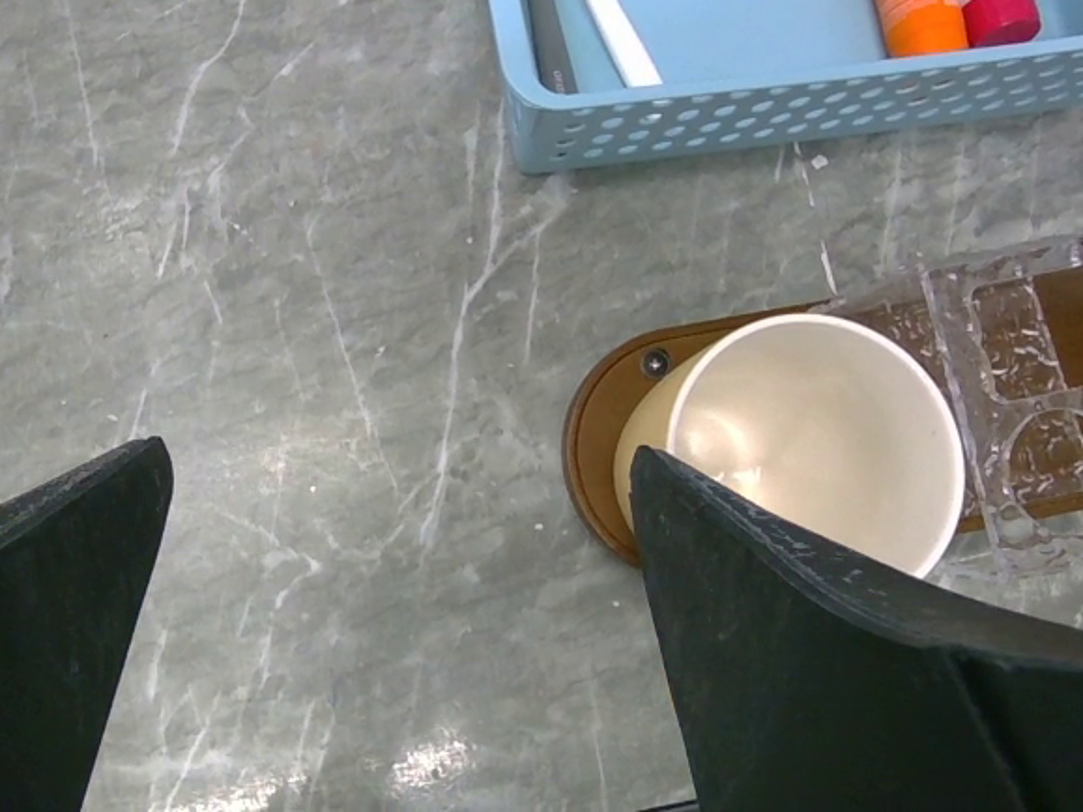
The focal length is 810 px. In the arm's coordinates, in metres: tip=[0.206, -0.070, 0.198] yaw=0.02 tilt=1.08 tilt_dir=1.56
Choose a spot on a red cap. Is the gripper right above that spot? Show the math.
Red cap: pixel (1001, 12)
Going straight down, the gripper lands at: (390, 495)
Error right in the image ≈ 0.258 m
Error up in the image ≈ 0.207 m
Image right, in the arm's axes = (cos(yaw), sin(yaw)) = (cos(0.02), sin(0.02)) = (1.000, 0.020)
Image up, in the arm's axes = (-sin(yaw), cos(yaw)) = (-0.020, 1.000)
Move = error right · image right + error up · image up = 0.258 · (1.000, 0.020) + 0.207 · (-0.020, 1.000) = (0.254, 0.212) m
New position = tip + move = (0.206, -0.070) + (0.254, 0.212) = (0.460, 0.142) m
Distance to move = √(0.254² + 0.212²) = 0.331 m
Lined up (within 0.02 m)? 0.331 ≥ 0.02, so no
